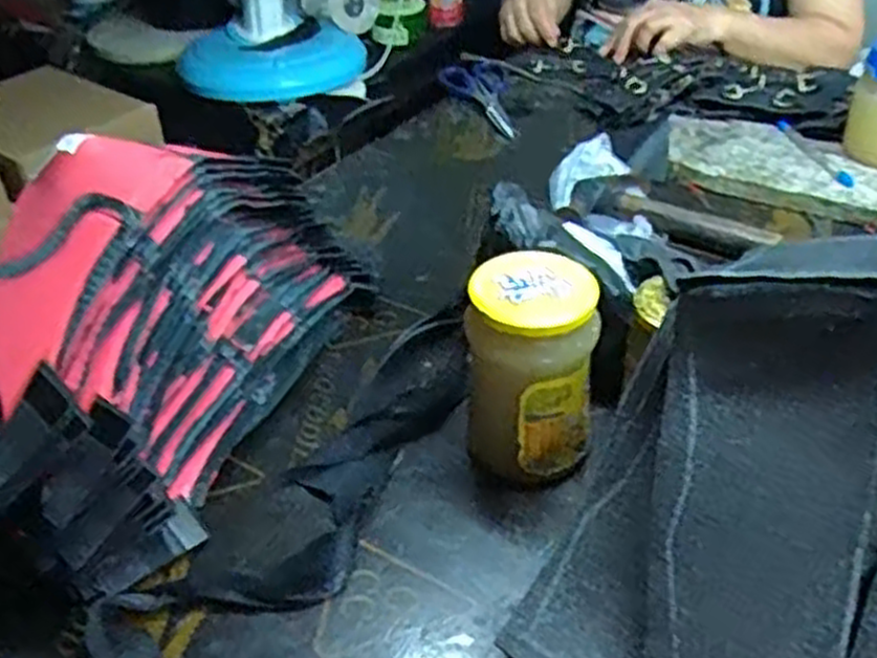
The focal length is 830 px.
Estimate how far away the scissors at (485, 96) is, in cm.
97.3
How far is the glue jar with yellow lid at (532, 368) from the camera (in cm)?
51.6
